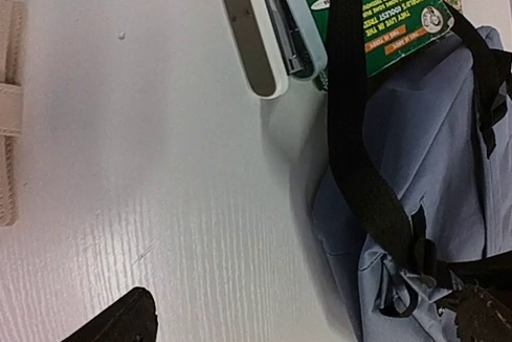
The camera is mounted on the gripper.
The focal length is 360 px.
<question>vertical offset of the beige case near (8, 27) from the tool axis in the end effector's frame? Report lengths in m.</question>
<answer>In the gripper frame, the vertical correction needed to align with the beige case near (8, 27) is 0.078 metres up.</answer>
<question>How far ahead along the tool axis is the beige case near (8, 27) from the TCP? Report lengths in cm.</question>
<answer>5.7 centimetres in the pointing direction.</answer>
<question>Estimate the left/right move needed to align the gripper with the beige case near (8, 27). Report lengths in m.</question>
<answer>0.131 metres to the left, more or less.</answer>
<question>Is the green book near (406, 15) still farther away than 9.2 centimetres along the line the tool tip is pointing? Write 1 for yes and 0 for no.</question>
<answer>1</answer>
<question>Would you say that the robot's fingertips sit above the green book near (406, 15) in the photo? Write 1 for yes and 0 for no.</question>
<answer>0.</answer>
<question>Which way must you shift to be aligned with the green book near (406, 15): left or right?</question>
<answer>Right, as far as I can tell.</answer>
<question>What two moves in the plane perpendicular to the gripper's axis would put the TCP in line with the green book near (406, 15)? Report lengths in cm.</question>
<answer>It's 7.6 centimetres to the right and 5.4 centimetres up.</answer>
